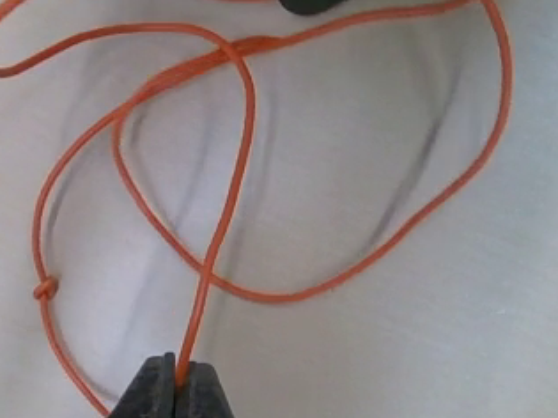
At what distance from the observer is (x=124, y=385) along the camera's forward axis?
0.174 metres

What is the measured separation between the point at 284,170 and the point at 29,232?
2.62 inches

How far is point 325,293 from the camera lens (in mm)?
172

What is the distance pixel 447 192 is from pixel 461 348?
38 mm

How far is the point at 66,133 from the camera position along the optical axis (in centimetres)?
17.2

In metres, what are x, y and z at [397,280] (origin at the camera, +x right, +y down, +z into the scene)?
(0.029, 0.018, 0.171)

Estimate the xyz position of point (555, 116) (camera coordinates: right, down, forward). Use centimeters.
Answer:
(6.3, -2.1, 17.0)

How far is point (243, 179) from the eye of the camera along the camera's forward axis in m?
0.171

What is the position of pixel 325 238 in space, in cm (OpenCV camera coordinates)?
(1.1, 0.7, 17.1)

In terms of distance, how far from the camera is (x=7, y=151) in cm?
17.2

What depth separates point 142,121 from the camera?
172 mm

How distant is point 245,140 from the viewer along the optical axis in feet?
0.561

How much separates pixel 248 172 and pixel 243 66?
25 millimetres

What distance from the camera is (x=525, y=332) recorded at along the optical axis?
171 mm

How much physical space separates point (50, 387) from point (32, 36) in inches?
3.51

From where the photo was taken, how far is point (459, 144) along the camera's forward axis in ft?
0.558

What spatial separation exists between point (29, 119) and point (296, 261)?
2.98 inches

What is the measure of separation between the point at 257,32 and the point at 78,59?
0.145 ft
